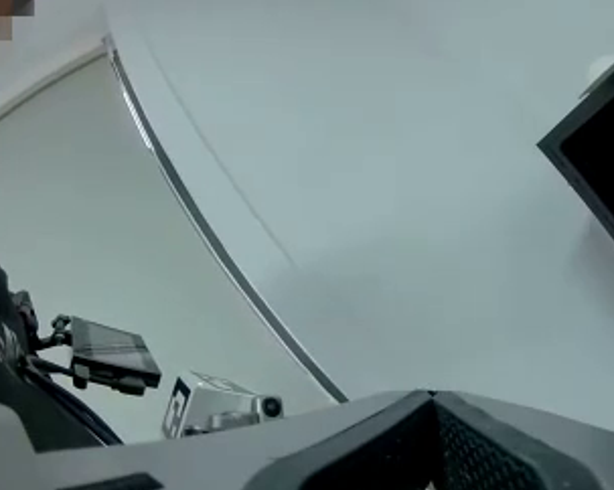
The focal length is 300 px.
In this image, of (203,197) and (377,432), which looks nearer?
(377,432)

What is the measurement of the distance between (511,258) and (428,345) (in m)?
0.362

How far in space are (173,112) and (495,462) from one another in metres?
1.011

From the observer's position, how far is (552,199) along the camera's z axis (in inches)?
30.90

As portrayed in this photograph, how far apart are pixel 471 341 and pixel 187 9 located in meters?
1.513

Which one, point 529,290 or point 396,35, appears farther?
point 396,35

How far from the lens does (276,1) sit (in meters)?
1.116

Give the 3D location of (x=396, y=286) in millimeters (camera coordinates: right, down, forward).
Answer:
(202, 99, 694)

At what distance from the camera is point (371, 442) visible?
0.239ft

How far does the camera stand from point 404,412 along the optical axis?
0.281 ft

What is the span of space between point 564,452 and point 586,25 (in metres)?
1.088

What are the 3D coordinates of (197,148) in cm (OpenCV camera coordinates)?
(-29.2, -24.3, 82.2)

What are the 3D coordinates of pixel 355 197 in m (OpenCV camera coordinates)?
(0.119, -0.122, 0.776)

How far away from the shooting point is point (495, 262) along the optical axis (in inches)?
28.17

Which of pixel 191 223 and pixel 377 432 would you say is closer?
pixel 377 432

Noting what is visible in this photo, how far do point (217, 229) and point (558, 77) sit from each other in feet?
3.538

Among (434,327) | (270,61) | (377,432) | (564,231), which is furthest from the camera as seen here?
(270,61)

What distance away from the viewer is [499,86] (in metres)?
0.863

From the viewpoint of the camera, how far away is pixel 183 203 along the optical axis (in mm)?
920

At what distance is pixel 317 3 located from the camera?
1.124 metres

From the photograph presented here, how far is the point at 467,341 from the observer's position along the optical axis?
2.110ft

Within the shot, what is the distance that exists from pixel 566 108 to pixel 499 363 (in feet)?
2.747

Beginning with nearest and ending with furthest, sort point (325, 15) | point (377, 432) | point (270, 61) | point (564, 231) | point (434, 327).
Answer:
point (377, 432) < point (434, 327) < point (564, 231) < point (270, 61) < point (325, 15)
